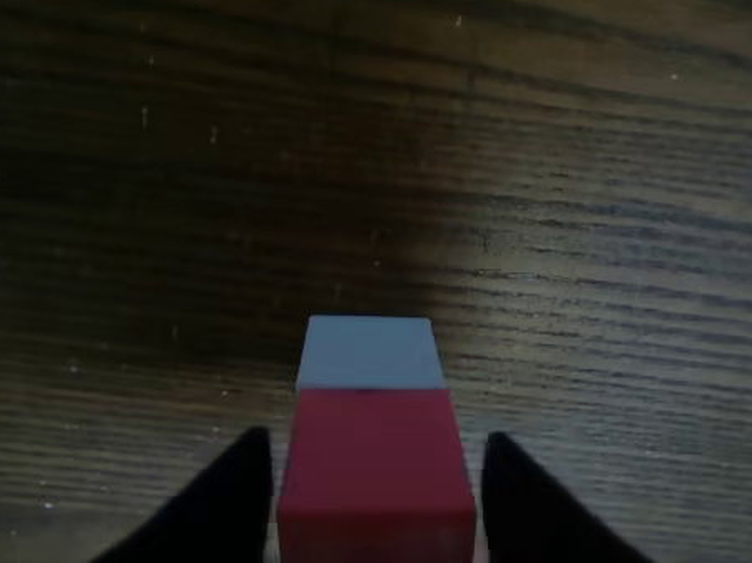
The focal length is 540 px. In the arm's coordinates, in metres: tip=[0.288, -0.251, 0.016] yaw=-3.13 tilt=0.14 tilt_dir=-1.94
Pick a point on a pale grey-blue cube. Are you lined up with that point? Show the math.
Pale grey-blue cube: pixel (368, 353)
Where the gripper would land: (368, 382)
Error right in the picture ~ -0.001 m
Error up in the picture ~ 0.017 m
Picture right, in the arm's axes = (cos(yaw), sin(yaw)) = (cos(-3.13), sin(-3.13)) = (-1.000, -0.012)
Picture up, in the arm's axes = (-sin(yaw), cos(yaw)) = (0.012, -1.000)
Move = error right * picture right + error up * picture up = -0.001 * (-1.000, -0.012) + 0.017 * (0.012, -1.000) = (0.001, -0.017) m
Target = tip + move = (0.288, -0.251) + (0.001, -0.017) = (0.289, -0.268) m
Length of the move = sqrt(0.001**2 + (-0.017)**2) = 0.017 m
Lined up (within 0.02 m)? 0.017 < 0.02, so yes
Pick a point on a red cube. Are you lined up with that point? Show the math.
Red cube: pixel (375, 507)
Where the gripper would land: (368, 382)
Error right in the picture ~ -0.001 m
Error up in the picture ~ 0.016 m (measured parallel to the ground, though from here the point appears below the landing spot)
Picture right, in the arm's axes = (cos(yaw), sin(yaw)) = (cos(-3.13), sin(-3.13)) = (-1.000, -0.012)
Picture up, in the arm's axes = (-sin(yaw), cos(yaw)) = (0.012, -1.000)
Move = error right * picture right + error up * picture up = -0.001 * (-1.000, -0.012) + 0.016 * (0.012, -1.000) = (0.001, -0.016) m
Target = tip + move = (0.288, -0.251) + (0.001, -0.016) = (0.289, -0.267) m
Length of the move = sqrt(0.001**2 + (-0.016)**2) = 0.016 m
Lined up (within 0.02 m)? 0.016 < 0.02, so yes
